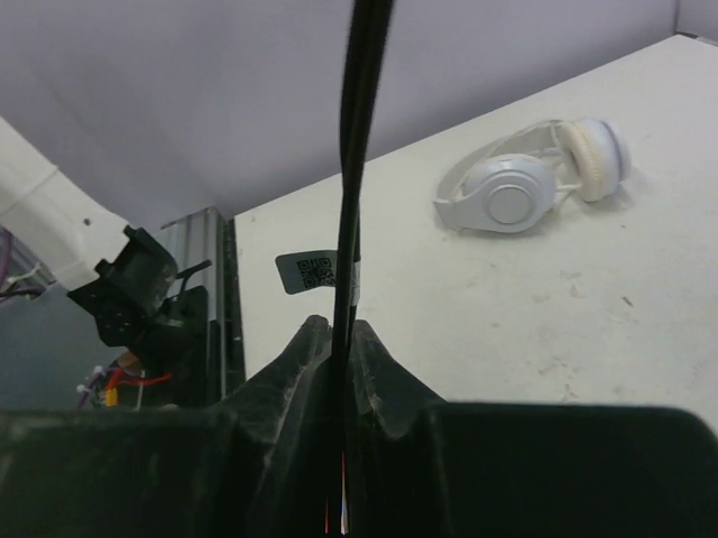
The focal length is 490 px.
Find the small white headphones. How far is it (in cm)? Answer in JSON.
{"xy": [565, 157], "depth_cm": 50.6}
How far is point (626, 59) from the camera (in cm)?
69.6
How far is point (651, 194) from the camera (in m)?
0.490
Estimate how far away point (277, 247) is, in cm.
63.4
